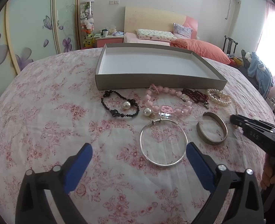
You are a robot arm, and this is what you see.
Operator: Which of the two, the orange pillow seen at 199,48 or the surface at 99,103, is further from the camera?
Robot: The orange pillow seen at 199,48.
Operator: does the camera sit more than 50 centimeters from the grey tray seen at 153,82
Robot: no
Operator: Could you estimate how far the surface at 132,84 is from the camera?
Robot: 21.2 centimeters, roughly.
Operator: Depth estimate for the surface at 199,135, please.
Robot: 16.0 centimeters or so.
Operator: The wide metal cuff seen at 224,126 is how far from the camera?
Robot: 16.9 centimeters.
